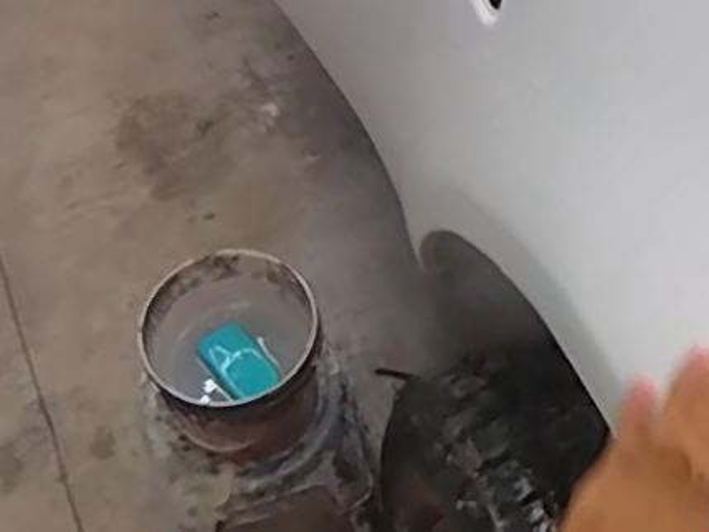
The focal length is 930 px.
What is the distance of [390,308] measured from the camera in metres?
1.915

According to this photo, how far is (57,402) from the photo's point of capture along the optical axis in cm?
183.7

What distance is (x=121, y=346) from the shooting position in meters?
1.893

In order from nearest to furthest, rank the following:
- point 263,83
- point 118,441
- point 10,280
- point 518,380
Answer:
point 518,380
point 118,441
point 10,280
point 263,83

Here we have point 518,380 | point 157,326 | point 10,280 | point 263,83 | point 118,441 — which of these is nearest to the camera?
point 518,380

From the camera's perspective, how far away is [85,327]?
1903 millimetres

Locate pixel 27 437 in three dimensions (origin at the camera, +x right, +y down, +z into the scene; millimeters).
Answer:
(-626, 327, 1782)

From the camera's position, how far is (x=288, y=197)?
209.6 centimetres

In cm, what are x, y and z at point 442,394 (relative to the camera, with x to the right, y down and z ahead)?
(9.4, 13.7, 99.0)

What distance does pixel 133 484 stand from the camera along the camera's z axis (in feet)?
5.638

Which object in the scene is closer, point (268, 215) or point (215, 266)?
point (215, 266)

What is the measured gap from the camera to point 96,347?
1884mm

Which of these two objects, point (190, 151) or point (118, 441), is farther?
point (190, 151)

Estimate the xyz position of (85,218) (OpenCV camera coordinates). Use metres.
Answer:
(-0.601, -0.105, 2.078)

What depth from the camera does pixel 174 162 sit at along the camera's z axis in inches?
84.69

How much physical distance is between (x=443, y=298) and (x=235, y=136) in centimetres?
67.8

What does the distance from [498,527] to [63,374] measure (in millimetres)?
1278

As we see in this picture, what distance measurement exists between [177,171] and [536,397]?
1415 millimetres

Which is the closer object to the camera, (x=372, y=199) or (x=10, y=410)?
(x=10, y=410)

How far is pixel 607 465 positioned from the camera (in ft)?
1.729

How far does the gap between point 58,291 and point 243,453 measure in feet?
3.190

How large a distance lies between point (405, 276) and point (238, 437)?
920 millimetres

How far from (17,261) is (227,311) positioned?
1021mm
